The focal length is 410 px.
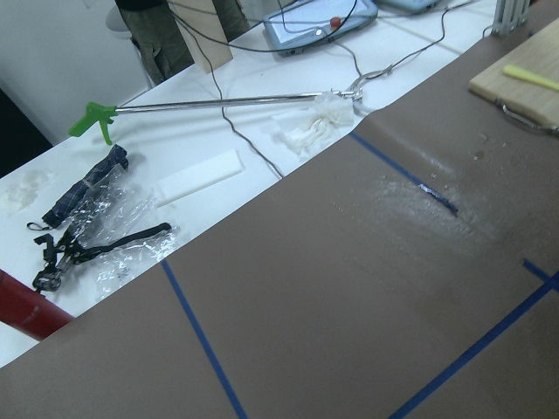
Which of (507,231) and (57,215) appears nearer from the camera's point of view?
(507,231)

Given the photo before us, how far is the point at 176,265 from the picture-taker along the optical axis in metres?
0.667

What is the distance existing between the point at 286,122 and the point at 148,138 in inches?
15.27

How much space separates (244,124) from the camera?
1.010 metres

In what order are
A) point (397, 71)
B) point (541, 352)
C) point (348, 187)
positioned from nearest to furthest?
point (541, 352) → point (348, 187) → point (397, 71)

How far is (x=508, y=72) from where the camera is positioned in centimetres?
71.0

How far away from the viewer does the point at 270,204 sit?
69.6 centimetres

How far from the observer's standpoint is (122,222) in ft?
2.932

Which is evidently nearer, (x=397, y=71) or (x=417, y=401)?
(x=417, y=401)

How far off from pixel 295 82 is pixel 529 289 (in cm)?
75.5

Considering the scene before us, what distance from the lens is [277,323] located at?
564 mm

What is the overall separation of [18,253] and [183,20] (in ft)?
2.312

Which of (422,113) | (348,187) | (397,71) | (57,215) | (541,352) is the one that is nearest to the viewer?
(541,352)

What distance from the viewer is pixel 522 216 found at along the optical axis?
1.863ft

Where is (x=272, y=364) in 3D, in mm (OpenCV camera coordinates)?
(-9, 200, 532)

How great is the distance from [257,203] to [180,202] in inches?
10.68

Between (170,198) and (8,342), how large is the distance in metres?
0.421

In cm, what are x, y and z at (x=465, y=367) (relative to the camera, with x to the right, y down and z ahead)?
(21.7, 18.2, 47.2)

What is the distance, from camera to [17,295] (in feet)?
2.095

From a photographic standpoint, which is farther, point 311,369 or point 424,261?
point 424,261

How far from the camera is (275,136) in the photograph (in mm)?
955

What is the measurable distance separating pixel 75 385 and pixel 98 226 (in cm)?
37.4

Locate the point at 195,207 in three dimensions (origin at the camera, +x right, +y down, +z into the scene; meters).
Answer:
(-0.184, -0.010, 0.885)
